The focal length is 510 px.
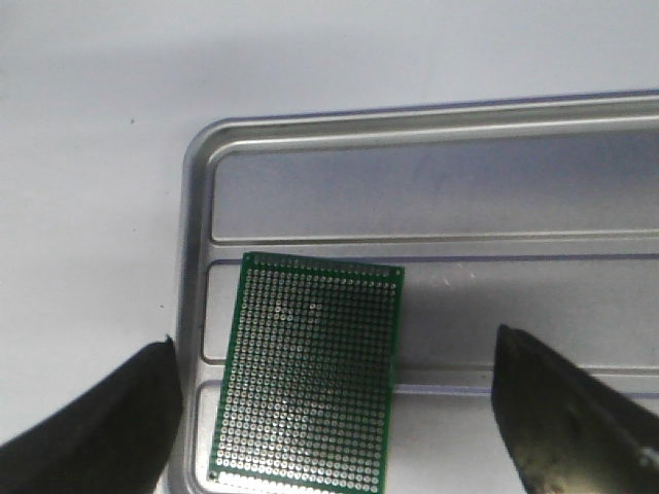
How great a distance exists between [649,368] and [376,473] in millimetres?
93

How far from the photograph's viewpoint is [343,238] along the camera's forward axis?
18.8cm

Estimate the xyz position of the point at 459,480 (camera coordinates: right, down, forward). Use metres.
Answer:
(0.043, 0.078, 0.164)

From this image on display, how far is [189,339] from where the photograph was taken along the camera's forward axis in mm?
188

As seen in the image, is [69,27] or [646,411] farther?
[69,27]

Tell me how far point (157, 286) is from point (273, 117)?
0.263 feet

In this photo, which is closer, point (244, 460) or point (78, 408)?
point (78, 408)

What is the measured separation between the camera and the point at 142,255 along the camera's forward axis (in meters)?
0.203

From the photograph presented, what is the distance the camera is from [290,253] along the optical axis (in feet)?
0.624

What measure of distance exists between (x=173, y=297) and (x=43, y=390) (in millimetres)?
61

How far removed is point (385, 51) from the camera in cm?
20.5

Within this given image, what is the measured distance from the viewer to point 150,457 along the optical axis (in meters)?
0.099

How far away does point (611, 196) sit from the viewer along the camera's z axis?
17.5cm

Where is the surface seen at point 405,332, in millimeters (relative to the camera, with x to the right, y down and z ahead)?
(27, 34, 177)

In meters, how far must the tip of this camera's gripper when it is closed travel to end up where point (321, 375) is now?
0.064

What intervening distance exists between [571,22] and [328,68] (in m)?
0.094

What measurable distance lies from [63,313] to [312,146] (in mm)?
119

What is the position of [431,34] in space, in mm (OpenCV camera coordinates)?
(42, -80, 203)

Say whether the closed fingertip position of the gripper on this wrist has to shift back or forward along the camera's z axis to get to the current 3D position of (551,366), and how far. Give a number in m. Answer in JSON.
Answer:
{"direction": "back", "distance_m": 0.023}

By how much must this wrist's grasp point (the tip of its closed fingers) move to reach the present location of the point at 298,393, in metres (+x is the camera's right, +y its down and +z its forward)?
(-0.013, 0.024, 0.061)

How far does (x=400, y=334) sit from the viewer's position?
177 millimetres

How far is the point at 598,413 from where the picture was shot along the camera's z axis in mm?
78

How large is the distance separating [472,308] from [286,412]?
0.242 feet

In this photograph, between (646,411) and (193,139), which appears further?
(193,139)

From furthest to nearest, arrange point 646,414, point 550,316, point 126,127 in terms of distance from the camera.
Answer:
point 126,127
point 550,316
point 646,414

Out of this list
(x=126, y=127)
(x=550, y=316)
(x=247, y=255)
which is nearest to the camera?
(x=550, y=316)

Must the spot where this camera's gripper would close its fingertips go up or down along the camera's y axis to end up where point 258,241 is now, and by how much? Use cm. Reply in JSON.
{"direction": "up", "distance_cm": 3.0}
